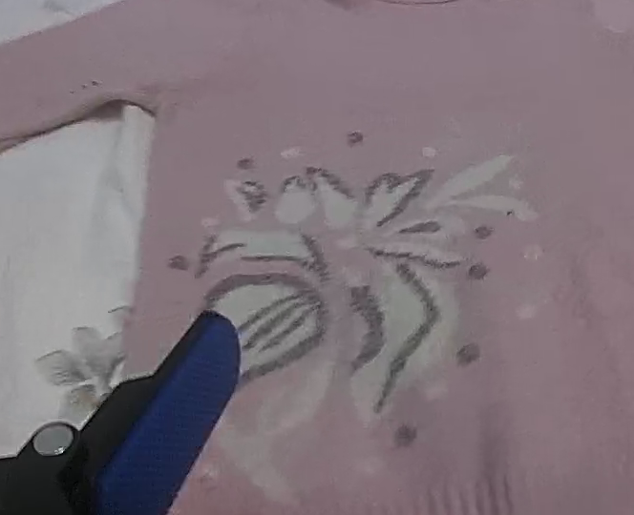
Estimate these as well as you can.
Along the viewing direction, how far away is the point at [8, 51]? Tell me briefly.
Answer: Looks like 47.7 cm.
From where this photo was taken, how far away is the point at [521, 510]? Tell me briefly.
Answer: I'd estimate 28.4 cm.
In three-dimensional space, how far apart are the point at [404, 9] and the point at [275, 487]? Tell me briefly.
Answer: Estimated: 42.7 cm.
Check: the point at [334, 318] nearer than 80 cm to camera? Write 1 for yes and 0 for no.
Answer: 1
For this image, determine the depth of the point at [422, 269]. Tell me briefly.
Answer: Looks like 36.4 cm.
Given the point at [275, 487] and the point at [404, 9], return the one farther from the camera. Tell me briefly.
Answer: The farther one is the point at [404, 9].
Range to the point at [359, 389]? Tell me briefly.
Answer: I'd estimate 33.2 cm.
